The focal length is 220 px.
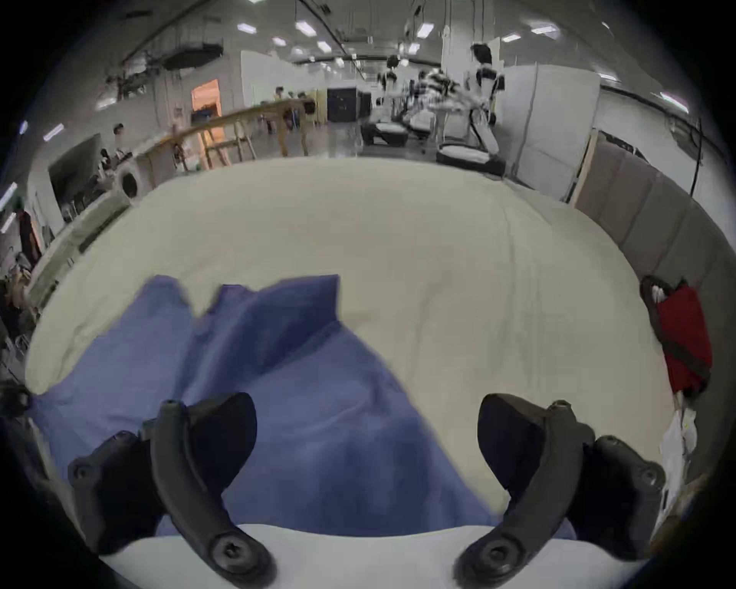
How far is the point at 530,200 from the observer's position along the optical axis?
1.663 ft

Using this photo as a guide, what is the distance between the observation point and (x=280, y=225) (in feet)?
1.03

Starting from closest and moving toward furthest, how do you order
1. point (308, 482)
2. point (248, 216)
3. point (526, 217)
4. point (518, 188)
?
point (308, 482)
point (248, 216)
point (526, 217)
point (518, 188)

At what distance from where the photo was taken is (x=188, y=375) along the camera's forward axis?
14.1cm

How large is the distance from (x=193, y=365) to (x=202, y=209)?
415mm

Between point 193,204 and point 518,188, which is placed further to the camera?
point 518,188

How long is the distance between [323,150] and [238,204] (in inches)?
124.95

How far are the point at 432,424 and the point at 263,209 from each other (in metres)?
0.42

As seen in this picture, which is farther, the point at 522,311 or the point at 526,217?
the point at 526,217

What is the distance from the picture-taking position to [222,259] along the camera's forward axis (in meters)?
0.26

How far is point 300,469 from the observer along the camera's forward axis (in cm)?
10.7

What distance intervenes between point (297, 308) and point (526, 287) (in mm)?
279

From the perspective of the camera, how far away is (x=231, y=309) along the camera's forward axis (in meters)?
0.19

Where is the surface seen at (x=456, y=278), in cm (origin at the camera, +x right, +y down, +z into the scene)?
(10.5, -2.0, 24.5)

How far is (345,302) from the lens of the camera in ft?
0.70

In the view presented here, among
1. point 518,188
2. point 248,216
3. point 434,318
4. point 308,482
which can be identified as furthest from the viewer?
point 518,188

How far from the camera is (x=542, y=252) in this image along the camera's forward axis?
0.30 meters

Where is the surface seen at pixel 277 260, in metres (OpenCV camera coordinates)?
(-0.113, -0.042, 0.254)

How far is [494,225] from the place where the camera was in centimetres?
35.1

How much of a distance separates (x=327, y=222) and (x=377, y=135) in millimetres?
3265

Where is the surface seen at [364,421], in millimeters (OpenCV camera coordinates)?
(-2, 86, 132)

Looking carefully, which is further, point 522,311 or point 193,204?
point 193,204

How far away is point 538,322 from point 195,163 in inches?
181.57
